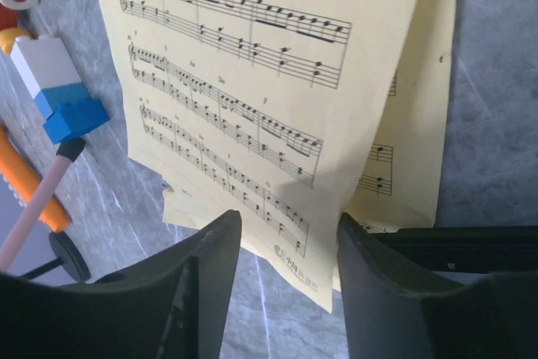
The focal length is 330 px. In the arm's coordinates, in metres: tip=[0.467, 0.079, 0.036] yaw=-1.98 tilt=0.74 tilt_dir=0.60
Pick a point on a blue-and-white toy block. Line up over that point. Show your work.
Blue-and-white toy block: pixel (77, 118)
Going straight down, the gripper lands at: (299, 207)
Gap right in the picture ≈ -0.217 m
Gap up in the picture ≈ 0.003 m
Picture right, in the arm's axes = (cos(yaw), sin(yaw)) = (cos(-1.98), sin(-1.98)) = (-0.398, -0.917)
Picture up, in the arm's axes = (-sin(yaw), cos(yaw)) = (0.917, -0.398)
Move = gap right × picture right + gap up × picture up = -0.217 × (-0.398, -0.917) + 0.003 × (0.917, -0.398) = (0.089, 0.198) m
Target = tip + move = (0.467, 0.079) + (0.089, 0.198) = (0.556, 0.277) m
Length of the move = √(0.089² + 0.198²) = 0.217 m
Lined up already (within 0.02 m)? 0.217 ≥ 0.02, so no
